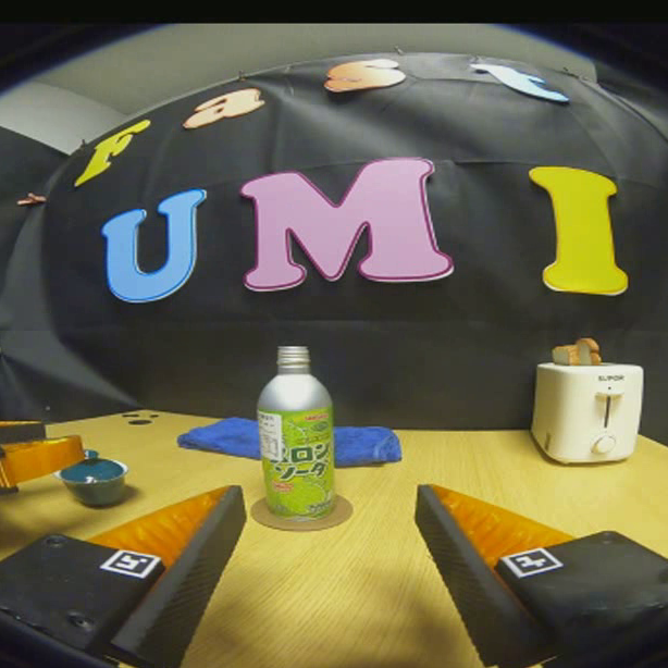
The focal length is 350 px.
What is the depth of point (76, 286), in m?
0.659
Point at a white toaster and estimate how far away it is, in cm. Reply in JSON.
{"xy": [586, 409], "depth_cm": 35.4}
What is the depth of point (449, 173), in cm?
48.7
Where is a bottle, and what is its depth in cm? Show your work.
Position in the image: (297, 404)
Edge pixels: (260, 435), (333, 431)
Size in the image = sqrt((333 - 260)**2 + (435 - 431)**2) = 73 px
Physical size ~ 6.3 cm
Depth = focal length * physical size / size in the image = 350 * 6.3 / 73 = 30.2 cm
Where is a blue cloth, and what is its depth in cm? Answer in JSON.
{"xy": [365, 445], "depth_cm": 50.3}
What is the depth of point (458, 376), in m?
0.569
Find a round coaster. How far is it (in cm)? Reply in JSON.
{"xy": [263, 516], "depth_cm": 31.4}
